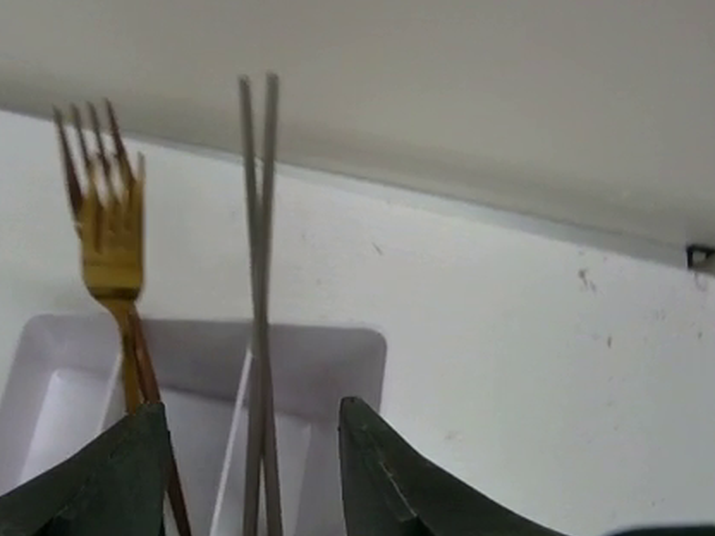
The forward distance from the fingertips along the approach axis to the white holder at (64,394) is twelve centimetres.
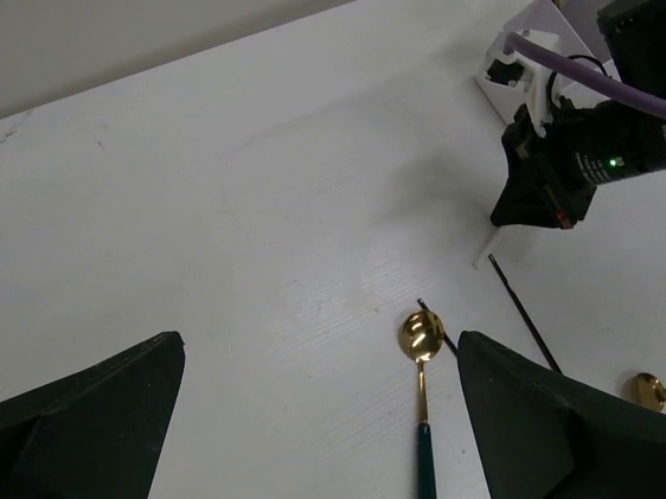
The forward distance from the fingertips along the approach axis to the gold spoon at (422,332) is sixteen centimetres.
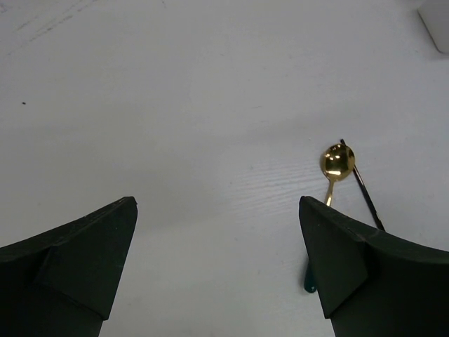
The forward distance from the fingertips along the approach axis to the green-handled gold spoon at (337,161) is fifteen centimetres.
